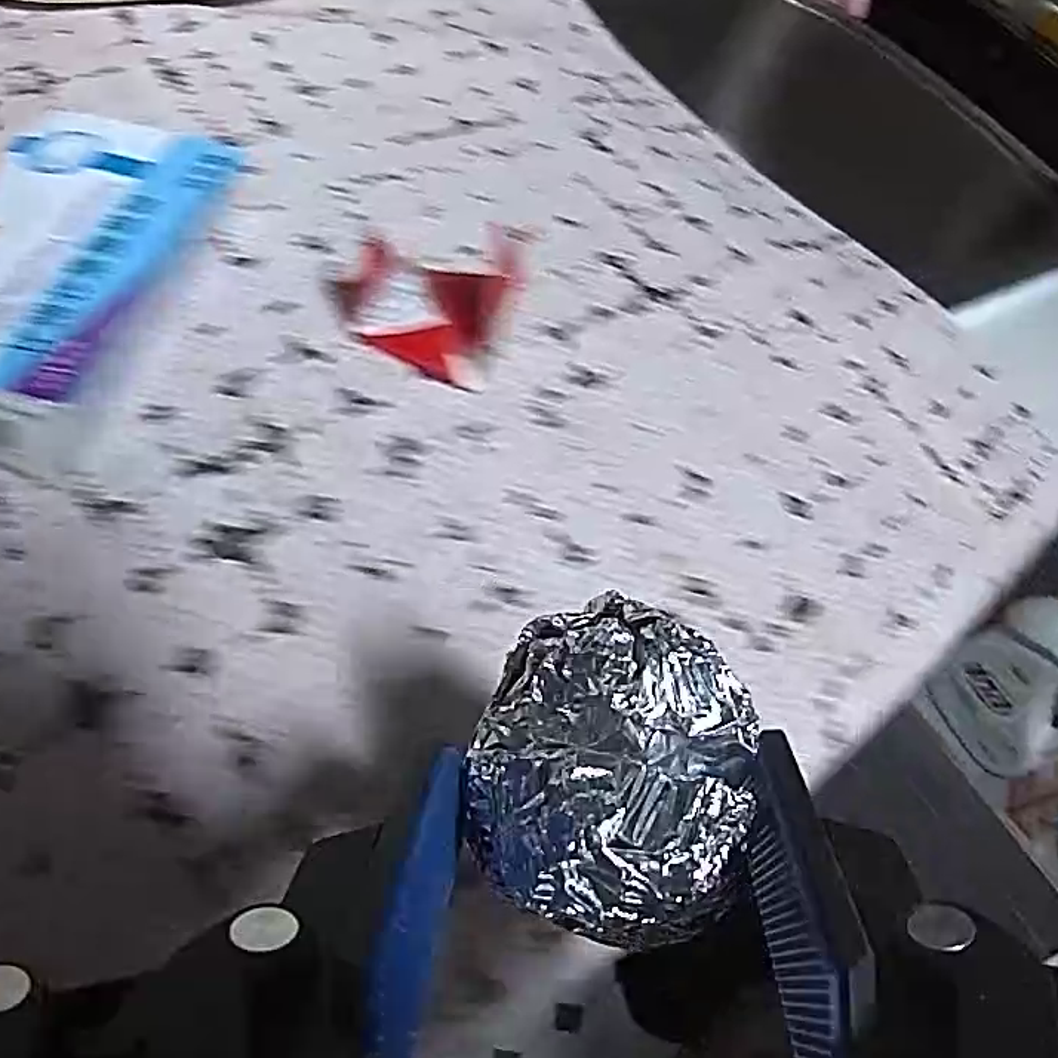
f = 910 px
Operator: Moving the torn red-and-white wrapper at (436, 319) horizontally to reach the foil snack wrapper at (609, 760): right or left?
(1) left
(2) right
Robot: 2
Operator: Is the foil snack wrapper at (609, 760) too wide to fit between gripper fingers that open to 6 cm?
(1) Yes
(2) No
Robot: 2
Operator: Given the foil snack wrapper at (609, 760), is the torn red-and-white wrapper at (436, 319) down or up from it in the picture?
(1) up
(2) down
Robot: 1
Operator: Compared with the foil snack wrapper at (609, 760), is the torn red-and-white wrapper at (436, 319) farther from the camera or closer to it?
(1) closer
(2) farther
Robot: 2
